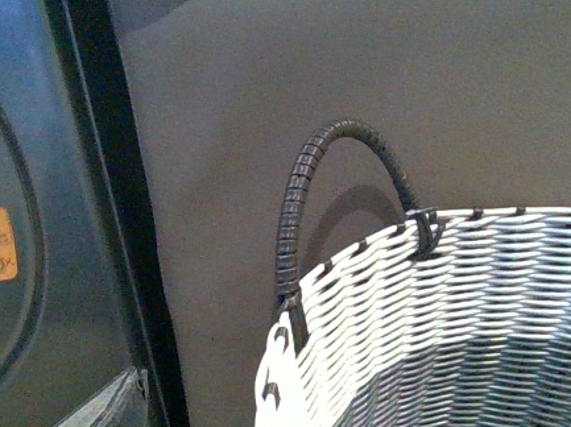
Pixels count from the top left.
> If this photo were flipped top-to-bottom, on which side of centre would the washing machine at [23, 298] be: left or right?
left
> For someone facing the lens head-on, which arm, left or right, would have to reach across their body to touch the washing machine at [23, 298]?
left
